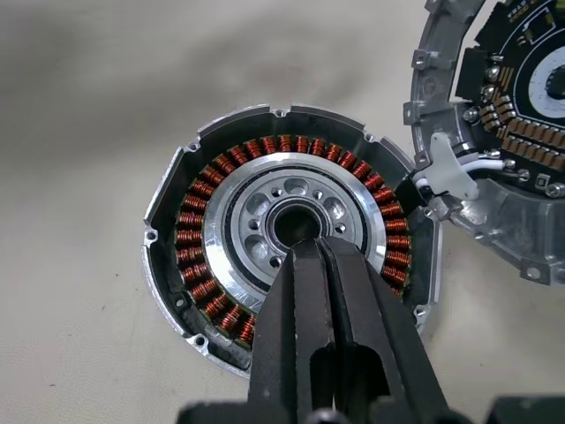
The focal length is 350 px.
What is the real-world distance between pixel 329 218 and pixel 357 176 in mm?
21

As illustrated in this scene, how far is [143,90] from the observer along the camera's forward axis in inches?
6.69

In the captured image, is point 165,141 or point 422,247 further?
point 165,141

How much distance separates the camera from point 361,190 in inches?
4.74

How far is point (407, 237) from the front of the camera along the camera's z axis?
0.385ft

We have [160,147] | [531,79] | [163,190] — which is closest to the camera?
[531,79]

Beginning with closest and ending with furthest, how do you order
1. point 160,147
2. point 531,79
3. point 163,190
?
point 531,79 < point 163,190 < point 160,147

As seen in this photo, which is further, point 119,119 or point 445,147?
point 119,119

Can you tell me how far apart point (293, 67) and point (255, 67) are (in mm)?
21

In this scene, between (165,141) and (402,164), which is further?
(165,141)

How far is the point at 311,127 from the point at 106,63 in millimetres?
116

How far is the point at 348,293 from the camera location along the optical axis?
7.0 centimetres

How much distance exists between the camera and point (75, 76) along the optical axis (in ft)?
0.558

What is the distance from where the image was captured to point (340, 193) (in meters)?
0.119

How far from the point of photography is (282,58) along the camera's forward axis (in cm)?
19.2

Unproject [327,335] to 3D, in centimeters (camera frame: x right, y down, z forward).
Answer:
(0.9, 2.2, 6.2)

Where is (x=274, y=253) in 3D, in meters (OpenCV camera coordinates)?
(-0.001, 0.013, 0.109)

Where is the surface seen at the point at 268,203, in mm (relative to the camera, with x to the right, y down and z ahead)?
(-3, -2, 116)

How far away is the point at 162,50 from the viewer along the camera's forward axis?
0.182 m

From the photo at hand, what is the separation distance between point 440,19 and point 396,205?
59 mm

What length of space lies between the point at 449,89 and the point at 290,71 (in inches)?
4.03

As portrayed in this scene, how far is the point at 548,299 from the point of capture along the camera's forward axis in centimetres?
14.0

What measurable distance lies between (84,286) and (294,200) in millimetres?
82
